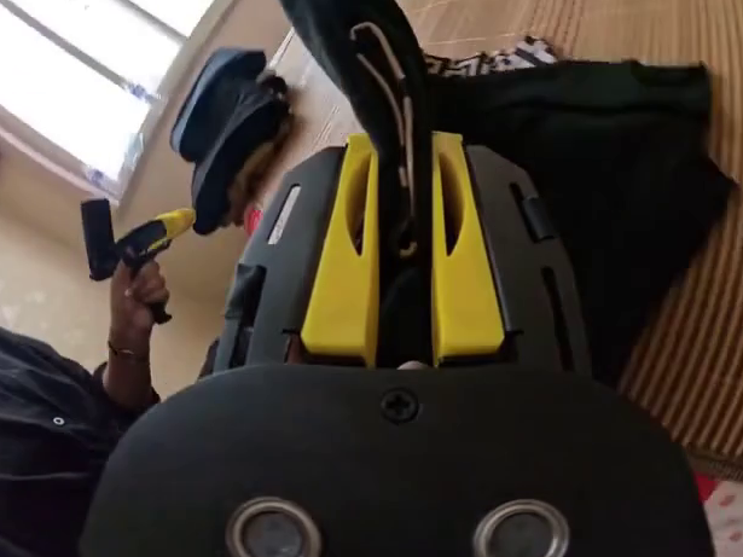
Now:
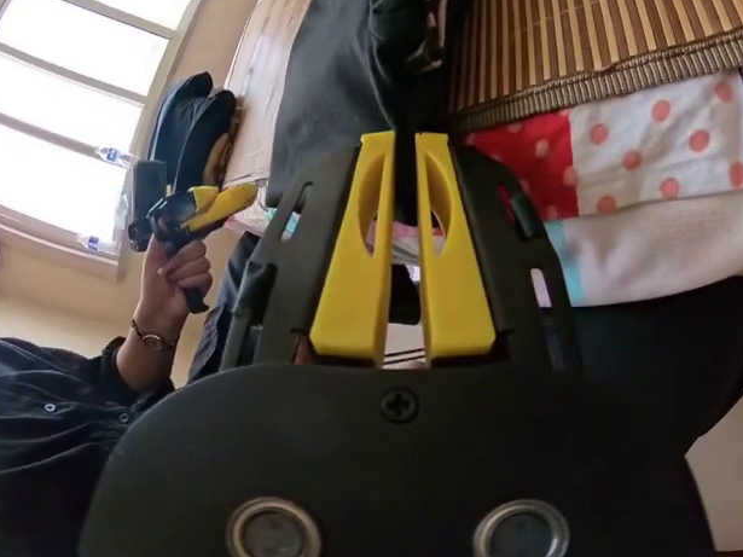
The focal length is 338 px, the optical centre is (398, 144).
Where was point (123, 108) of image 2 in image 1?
[161, 42]
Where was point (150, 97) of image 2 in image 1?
[192, 39]
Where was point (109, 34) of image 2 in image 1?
out of view
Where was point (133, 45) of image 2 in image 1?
out of view
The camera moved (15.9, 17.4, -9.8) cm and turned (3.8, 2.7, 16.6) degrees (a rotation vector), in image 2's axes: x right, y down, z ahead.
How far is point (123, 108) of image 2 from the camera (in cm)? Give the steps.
Same point in image 1: (161, 42)
Lens distortion: too large to triangulate
Estimated depth ≈ 180.1 cm
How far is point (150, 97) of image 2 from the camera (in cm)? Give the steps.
Same point in image 1: (192, 39)
Lens distortion: too large to triangulate
Estimated depth ≈ 187.2 cm
